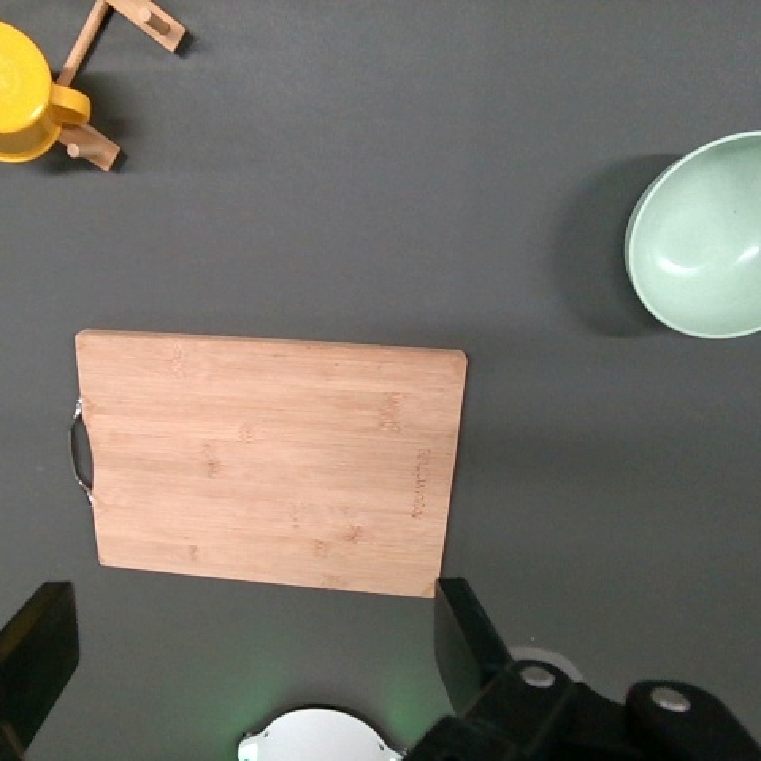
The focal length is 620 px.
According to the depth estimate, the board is 54.4 centimeters from the camera.
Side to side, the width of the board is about 32.6 centimeters.
